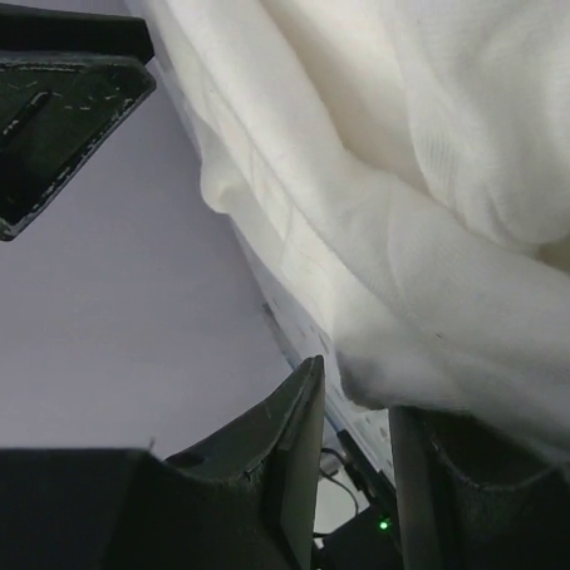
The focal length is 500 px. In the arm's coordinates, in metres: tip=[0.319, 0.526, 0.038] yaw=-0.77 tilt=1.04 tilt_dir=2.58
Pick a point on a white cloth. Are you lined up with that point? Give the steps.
White cloth: pixel (402, 151)
Spot straight below the gripper: (415, 335)
Gap right in the picture ≈ -0.011 m
Gap up in the picture ≈ 0.069 m
Picture right, in the arm's axes = (cos(yaw), sin(yaw)) = (cos(-0.77), sin(-0.77)) = (0.718, -0.696)
Picture up, in the arm's axes = (-sin(yaw), cos(yaw)) = (0.696, 0.718)
Move = gap right × picture right + gap up × picture up = -0.011 × (0.718, -0.696) + 0.069 × (0.696, 0.718) = (0.040, 0.057) m
Target = tip + move = (0.319, 0.526) + (0.040, 0.057) = (0.359, 0.583) m
Length of the move = √(0.040² + 0.057²) = 0.070 m
Lined up (within 0.02 m)? 0.070 ≥ 0.02, so no
